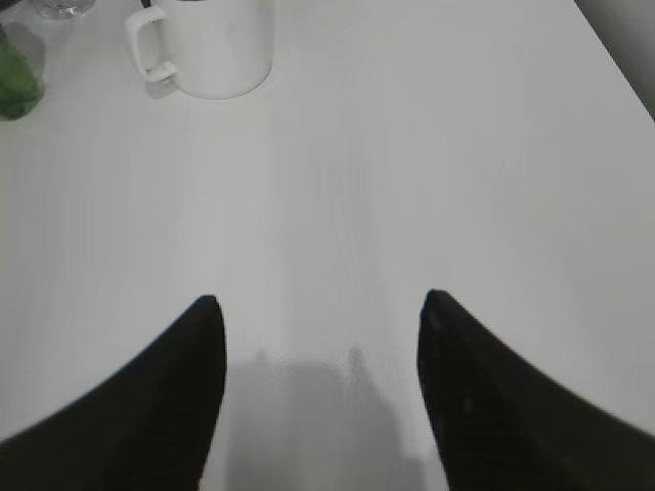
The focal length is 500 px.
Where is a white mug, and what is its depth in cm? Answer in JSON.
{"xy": [217, 41], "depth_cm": 36.5}
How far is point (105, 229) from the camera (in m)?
0.328
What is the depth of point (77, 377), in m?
0.272
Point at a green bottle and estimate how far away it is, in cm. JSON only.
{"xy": [22, 91], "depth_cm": 38.2}
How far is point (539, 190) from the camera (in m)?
0.346
